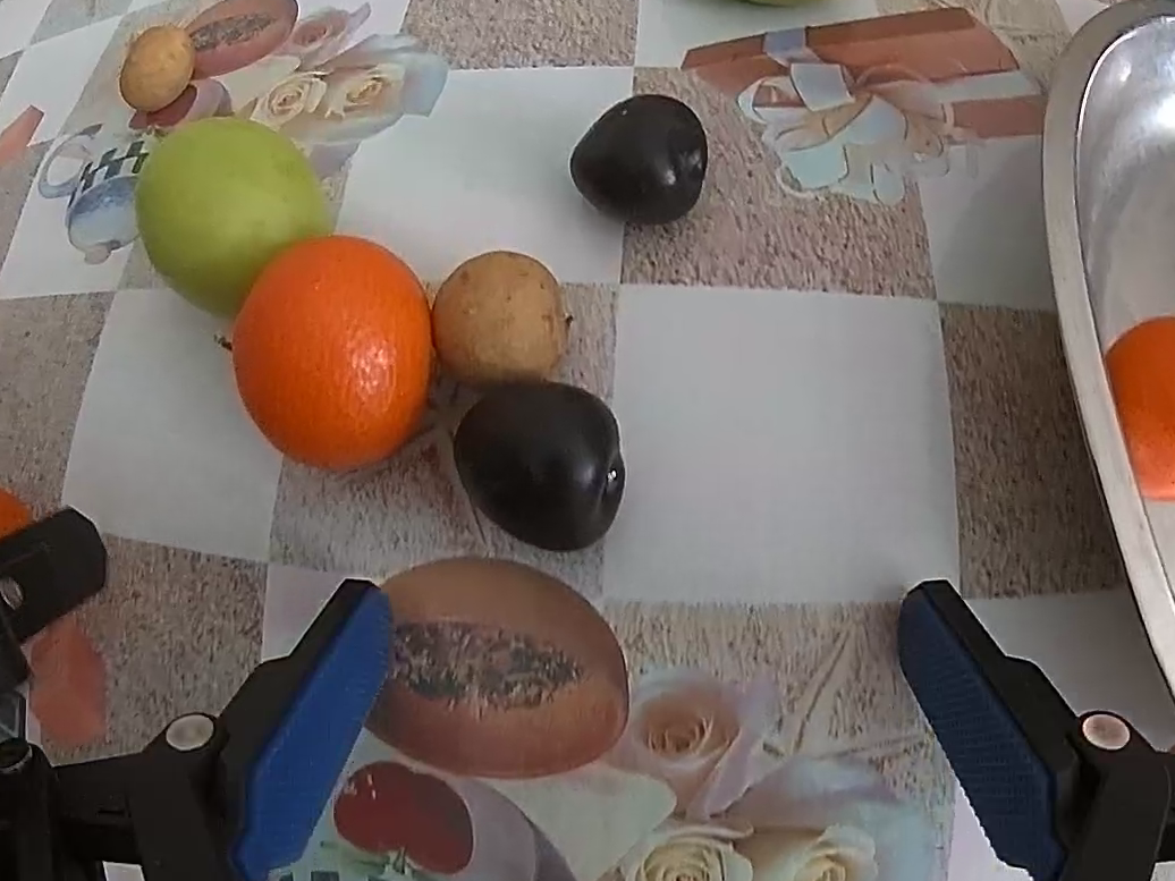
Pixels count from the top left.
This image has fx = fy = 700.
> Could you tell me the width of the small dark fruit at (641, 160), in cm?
about 2.5 cm
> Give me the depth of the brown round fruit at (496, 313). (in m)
about 0.108 m
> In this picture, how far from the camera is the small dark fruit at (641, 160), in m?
about 0.124 m
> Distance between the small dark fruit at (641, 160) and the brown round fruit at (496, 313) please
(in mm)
about 41 mm
